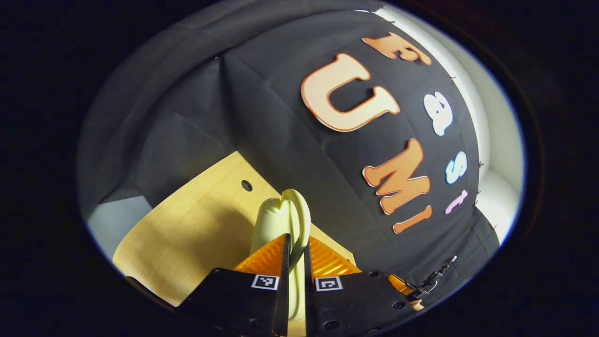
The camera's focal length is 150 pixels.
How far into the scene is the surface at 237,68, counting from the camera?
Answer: 43.6 cm
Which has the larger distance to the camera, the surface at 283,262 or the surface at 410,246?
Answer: the surface at 410,246
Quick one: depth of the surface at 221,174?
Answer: 54.2 cm
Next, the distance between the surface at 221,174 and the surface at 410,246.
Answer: 151.0 cm
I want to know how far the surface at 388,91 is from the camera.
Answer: 44.0 cm
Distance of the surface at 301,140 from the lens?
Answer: 60.5 cm
